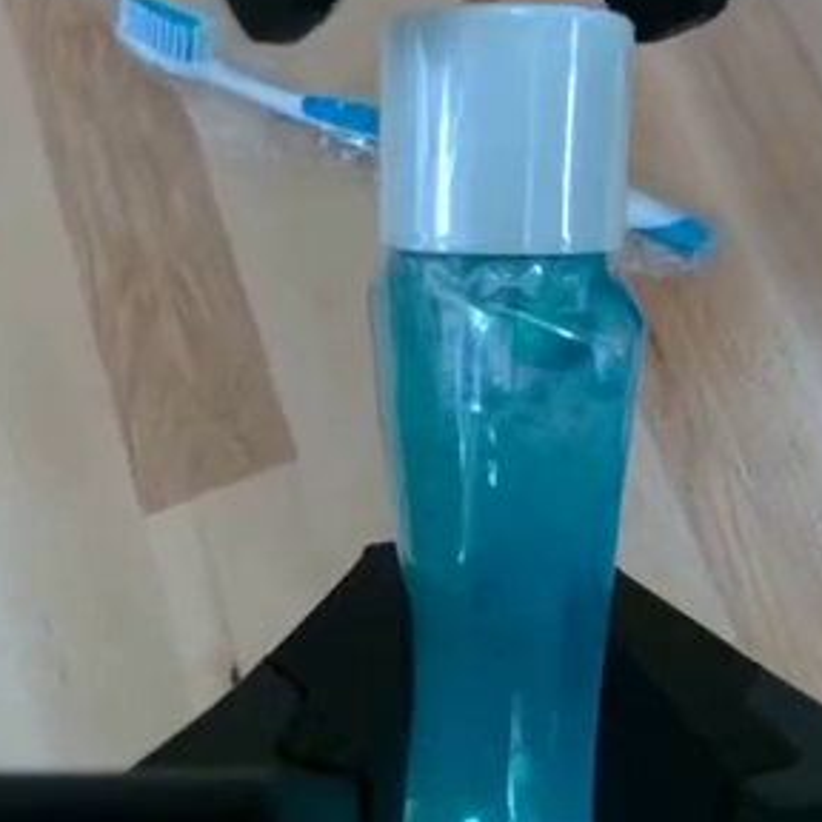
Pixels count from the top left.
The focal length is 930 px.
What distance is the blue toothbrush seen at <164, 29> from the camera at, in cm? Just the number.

26.5

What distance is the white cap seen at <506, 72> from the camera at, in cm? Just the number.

7.5

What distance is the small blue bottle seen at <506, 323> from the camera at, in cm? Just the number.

7.7

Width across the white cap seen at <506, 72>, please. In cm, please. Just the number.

2.2

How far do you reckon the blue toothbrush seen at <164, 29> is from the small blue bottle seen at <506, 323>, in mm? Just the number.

230

